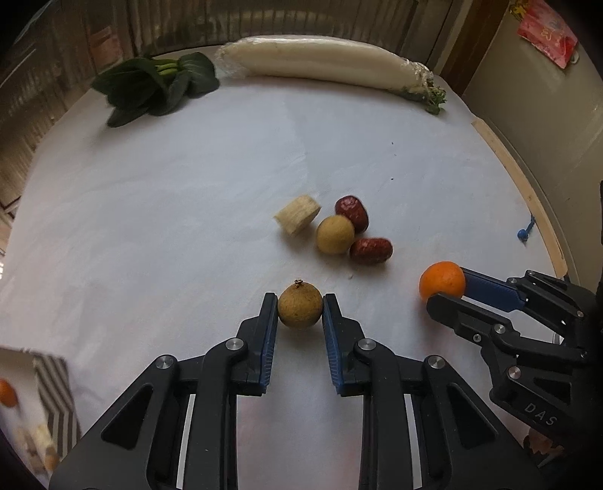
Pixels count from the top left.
1. Toward the brown longan in the image: is the pale cut banana chunk moved up or down?
down
2. The spot occupied by the brown longan at (299, 306) is where the long white radish at (319, 64) needs to end up; what move in the camera's left/right, up/down and forward/back directions gets it there? Use millimeters.
26 millimetres left, then 261 millimetres down, then 123 millimetres back
3. Is the 10 millimetres finger gap wide enough to fit the brown longan? Yes or no?
no
4. Does the pale cut banana chunk lie farther from the camera than the long white radish, or closer to it?
closer
